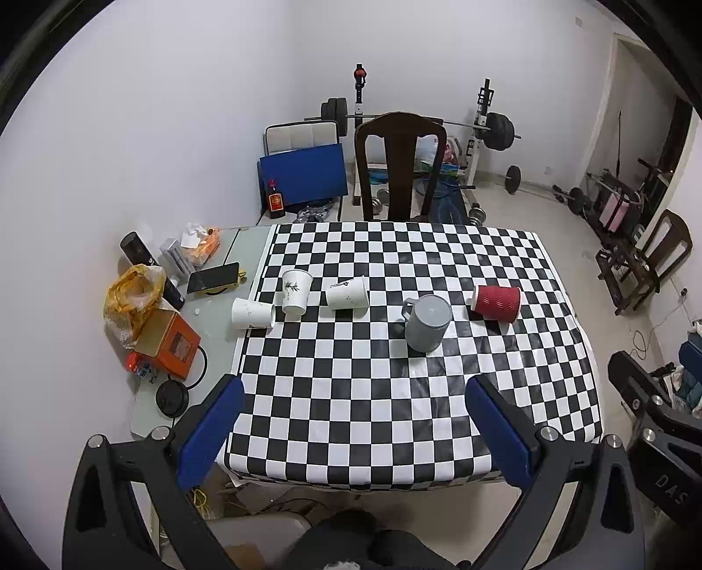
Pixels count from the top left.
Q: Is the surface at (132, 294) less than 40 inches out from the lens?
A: yes
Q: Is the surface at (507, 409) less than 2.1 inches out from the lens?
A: no
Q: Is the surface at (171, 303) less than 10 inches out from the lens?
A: no
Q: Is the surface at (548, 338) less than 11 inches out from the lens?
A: no
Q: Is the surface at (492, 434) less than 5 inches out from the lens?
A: yes
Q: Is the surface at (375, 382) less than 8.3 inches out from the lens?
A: no
